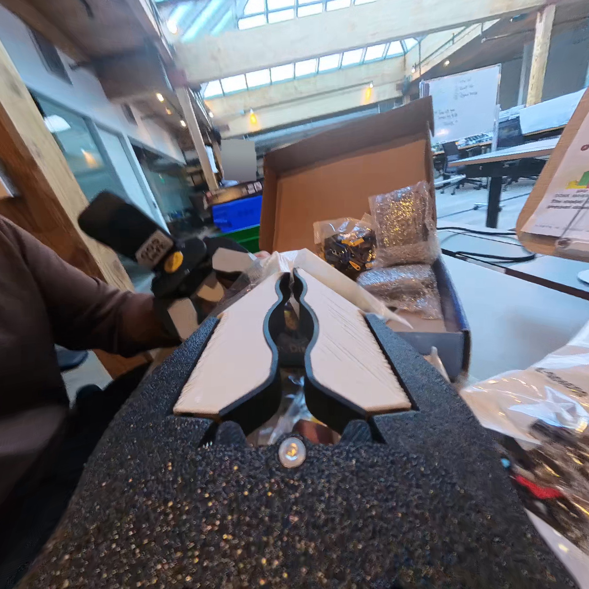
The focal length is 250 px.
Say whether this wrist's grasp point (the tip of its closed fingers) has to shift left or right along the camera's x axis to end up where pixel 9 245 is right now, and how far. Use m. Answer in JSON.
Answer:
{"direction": "left", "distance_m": 0.356}

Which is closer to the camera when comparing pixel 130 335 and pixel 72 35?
pixel 130 335

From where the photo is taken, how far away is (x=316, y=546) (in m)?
0.04

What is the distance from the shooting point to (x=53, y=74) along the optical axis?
9.886ft

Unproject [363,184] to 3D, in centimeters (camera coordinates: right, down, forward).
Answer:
(13.3, -21.1, 47.5)

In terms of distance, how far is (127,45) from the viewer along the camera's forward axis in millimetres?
3907

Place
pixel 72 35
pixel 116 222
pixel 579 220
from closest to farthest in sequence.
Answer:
pixel 116 222, pixel 579 220, pixel 72 35

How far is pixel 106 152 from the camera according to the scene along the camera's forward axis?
3744mm

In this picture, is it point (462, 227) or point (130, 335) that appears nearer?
point (130, 335)

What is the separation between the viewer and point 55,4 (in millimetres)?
2978

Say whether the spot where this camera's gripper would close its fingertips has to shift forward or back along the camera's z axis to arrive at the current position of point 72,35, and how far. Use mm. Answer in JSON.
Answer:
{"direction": "forward", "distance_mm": 3301}

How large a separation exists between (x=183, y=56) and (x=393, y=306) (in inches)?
238.80

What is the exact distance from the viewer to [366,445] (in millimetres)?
54

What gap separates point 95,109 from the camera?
376.2cm

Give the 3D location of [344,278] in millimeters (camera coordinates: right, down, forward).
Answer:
(34, -11, 165)

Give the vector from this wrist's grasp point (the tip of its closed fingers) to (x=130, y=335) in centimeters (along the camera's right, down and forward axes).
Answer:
(-27.4, 8.3, 26.2)

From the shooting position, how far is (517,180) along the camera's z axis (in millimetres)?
4111

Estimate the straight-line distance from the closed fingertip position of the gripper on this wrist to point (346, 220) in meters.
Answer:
0.35

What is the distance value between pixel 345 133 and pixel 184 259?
40.2 cm

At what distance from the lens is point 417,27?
15.147 feet

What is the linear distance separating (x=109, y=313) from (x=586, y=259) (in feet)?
2.13

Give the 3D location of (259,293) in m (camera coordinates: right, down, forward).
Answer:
(-0.016, 0.000, 0.111)

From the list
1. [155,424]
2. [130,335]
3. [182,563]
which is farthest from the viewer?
[130,335]

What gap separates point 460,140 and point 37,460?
233.76 inches

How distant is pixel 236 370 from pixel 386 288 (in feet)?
1.10

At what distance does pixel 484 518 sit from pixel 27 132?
120.4 cm

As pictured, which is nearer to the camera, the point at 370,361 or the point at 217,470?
the point at 217,470
